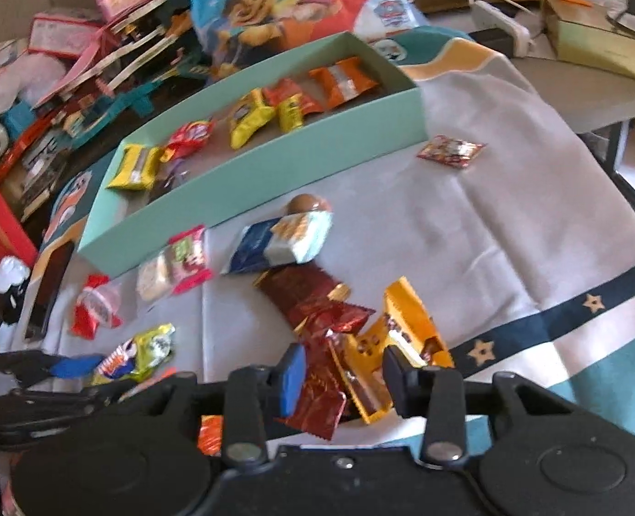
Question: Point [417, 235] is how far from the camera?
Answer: That's 24.7 cm.

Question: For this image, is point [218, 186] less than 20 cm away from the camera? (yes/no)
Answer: no

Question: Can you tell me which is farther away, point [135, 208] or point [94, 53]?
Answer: Point [94, 53] is more distant.

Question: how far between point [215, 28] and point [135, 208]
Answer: Approximately 34.6 cm.

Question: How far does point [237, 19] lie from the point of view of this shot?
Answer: Depth: 46.8 cm.

